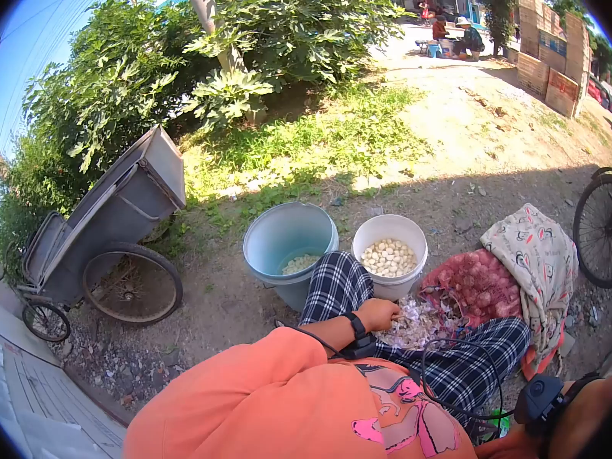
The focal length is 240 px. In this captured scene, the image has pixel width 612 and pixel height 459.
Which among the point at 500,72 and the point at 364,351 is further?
the point at 500,72

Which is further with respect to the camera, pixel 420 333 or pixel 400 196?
pixel 400 196

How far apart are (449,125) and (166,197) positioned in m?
1.939

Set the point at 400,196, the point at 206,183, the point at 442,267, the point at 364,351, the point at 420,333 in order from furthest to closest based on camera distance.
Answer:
the point at 206,183, the point at 400,196, the point at 442,267, the point at 420,333, the point at 364,351

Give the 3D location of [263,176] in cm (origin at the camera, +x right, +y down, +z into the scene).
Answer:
(-29.6, -37.5, 161.2)

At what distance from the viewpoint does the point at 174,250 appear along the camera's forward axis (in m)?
1.348

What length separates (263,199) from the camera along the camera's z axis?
1398 mm

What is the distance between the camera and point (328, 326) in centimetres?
42.4

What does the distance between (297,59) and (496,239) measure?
1853 mm

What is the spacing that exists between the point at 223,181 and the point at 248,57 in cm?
165.7

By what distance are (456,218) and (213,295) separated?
126.9 cm

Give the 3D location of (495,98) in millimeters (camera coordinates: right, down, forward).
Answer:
(1949, -1321, 1523)

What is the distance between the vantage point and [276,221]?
827 millimetres

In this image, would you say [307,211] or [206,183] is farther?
[206,183]

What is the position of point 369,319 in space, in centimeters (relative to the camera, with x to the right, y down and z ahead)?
(13.0, 18.4, 44.9)

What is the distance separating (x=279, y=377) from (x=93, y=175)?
262.6cm

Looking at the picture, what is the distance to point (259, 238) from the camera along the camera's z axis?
799mm

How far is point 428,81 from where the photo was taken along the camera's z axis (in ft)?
6.306

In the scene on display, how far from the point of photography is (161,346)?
3.088 feet

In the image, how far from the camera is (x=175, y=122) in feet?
8.847

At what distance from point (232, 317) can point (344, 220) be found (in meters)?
0.727

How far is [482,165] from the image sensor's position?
1.188 metres

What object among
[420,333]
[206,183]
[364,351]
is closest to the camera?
[364,351]
